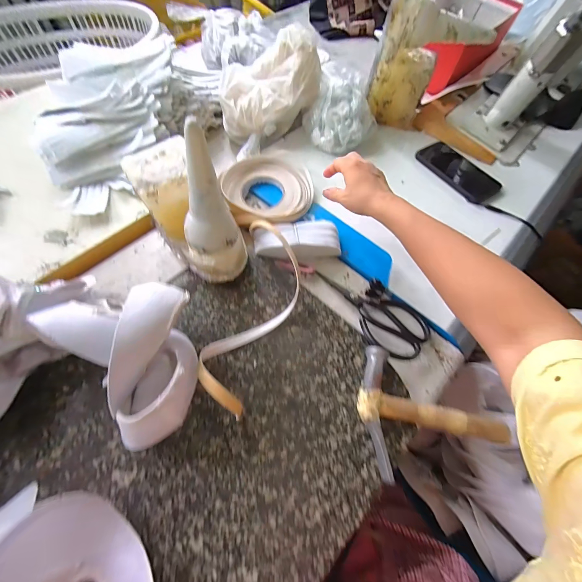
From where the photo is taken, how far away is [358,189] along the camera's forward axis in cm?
35.0

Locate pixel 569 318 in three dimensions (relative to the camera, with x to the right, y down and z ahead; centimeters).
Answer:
(22.9, 2.2, 22.8)

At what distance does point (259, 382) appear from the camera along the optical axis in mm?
351

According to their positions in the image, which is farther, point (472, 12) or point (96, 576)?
point (472, 12)

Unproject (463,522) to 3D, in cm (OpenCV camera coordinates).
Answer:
(25.8, 34.6, 41.4)

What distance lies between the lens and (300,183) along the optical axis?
51.4 cm

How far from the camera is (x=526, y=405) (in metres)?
0.202

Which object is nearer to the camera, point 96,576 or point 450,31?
point 96,576

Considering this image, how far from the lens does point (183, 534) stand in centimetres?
27.9

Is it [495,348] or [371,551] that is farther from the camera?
[371,551]

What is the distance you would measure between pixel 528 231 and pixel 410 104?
13.63 inches

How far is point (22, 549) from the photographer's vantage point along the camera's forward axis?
0.212m

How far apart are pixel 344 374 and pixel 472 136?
1.968 feet

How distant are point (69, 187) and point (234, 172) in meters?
0.307

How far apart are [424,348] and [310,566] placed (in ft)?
0.933

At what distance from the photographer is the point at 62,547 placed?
0.763 feet

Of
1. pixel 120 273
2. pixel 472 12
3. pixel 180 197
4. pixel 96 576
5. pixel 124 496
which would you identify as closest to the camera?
pixel 96 576

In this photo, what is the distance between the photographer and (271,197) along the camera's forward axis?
52.0cm

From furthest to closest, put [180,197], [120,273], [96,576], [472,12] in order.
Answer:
1. [472,12]
2. [120,273]
3. [180,197]
4. [96,576]

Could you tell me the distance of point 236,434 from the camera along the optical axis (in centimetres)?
32.3

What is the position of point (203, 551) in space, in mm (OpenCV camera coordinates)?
(-87, 258, 274)

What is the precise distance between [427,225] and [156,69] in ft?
1.862

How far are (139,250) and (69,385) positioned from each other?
0.729 feet
